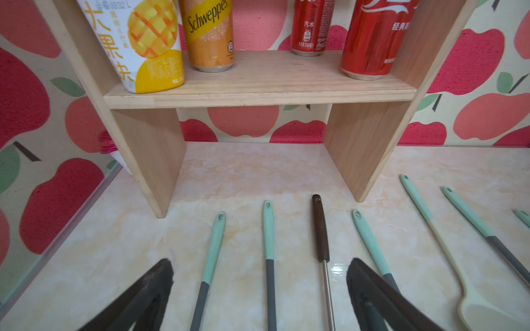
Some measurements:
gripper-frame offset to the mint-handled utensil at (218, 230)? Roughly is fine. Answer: 72 millimeters left / 149 millimeters down / 167 millimeters forward
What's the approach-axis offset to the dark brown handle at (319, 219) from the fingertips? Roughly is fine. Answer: around 181 millimeters
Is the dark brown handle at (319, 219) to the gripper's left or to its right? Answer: right
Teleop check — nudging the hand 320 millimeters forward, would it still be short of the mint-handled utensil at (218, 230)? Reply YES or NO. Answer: NO
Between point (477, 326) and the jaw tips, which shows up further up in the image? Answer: the jaw tips
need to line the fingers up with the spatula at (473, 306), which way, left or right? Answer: right
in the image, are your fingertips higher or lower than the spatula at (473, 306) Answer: higher
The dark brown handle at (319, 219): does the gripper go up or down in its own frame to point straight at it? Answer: down
